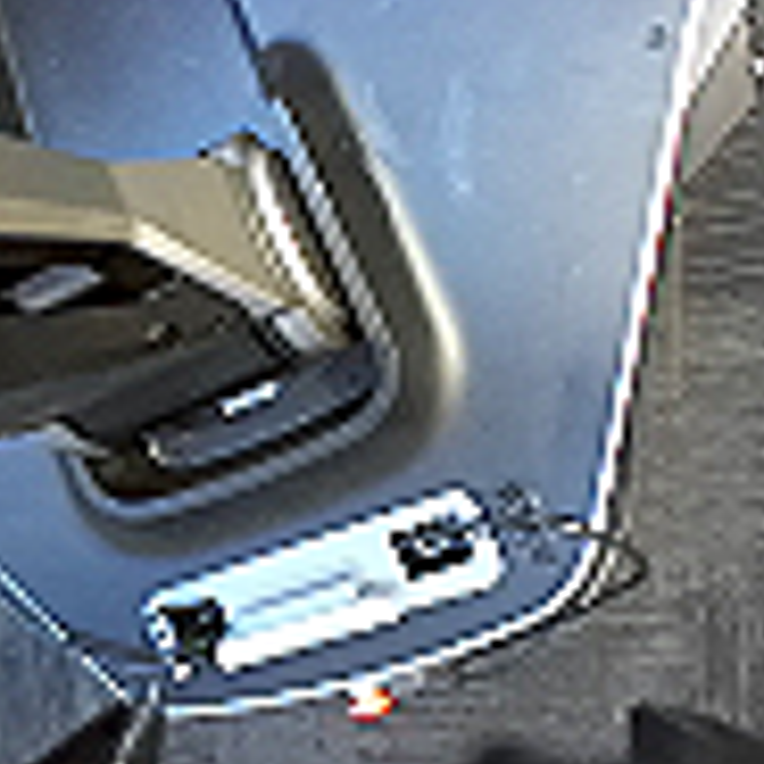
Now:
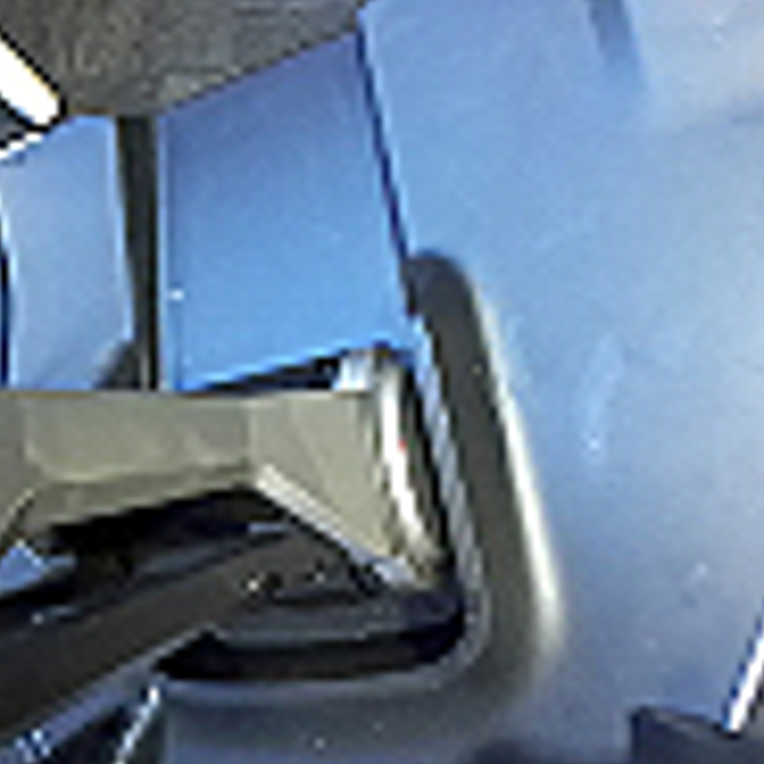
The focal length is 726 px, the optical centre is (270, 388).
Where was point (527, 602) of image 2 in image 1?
[428, 337]
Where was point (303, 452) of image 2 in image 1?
[176, 210]
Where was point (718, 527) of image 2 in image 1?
[581, 225]
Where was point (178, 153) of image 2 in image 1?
[21, 16]
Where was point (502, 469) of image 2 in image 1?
[385, 229]
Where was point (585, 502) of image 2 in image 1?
[464, 237]
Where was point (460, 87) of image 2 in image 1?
out of view
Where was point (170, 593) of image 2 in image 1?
[63, 317]
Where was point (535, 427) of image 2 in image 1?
[407, 182]
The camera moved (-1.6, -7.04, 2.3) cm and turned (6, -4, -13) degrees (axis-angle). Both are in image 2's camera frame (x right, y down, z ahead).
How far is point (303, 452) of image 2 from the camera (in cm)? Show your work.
In image 1: (176, 210)
Lens distortion: small
Corrected for the turn = (176, 210) rotated by (-6, 4, 13) degrees = (261, 279)
Shift in y = 279 - 452 = -173 px
Pixels from centre = 279 - 388 = -109 px
Depth = (focal length * move down - pixels from centre * move ahead) / shift = (726 * (-7.04) - (-109) * 2.3) / (-173) = (-5111.04 - (-250.7)) / (-173) = -4860.34 / (-173) = 28.1 cm
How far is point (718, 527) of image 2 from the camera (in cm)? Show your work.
In image 1: (581, 225)
Lens distortion: small
Corrected for the turn = (581, 225) rotated by (-6, 4, 13) degrees = (659, 379)
Shift in y = 379 - 527 = -148 px
Pixels from centre = 379 - 388 = -9 px
Depth = (focal length * move down - pixels from centre * move ahead) / shift = (726 * (-7.04) - (-9) * 2.3) / (-148) = (-5111.04 - (-20.7)) / (-148) = -5090.34 / (-148) = 34.4 cm
